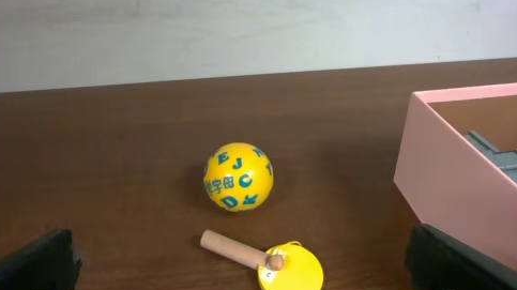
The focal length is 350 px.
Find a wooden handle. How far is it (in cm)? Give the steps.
Pixel: (252, 258)
Edge pixels: (201, 237), (266, 263)
Size in pixels = √((266 - 201)² + (263 - 237)²) = 70 px
Actual size ≈ 5.8 cm
Depth = focal length × actual size / size in pixels = 350 × 5.8 / 70 = 29.0 cm
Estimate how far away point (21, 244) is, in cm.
31.6
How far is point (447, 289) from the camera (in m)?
0.079
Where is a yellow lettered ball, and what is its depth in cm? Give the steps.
Pixel: (238, 172)
Edge pixels: (238, 142), (238, 211)
Size in pixels = 211 - 142 = 69 px
Actual size ≈ 6.5 cm
Depth = focal length × actual size / size in pixels = 350 × 6.5 / 69 = 33.0 cm
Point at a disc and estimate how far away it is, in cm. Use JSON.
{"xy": [290, 285], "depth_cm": 25.6}
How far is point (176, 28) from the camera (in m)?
0.574
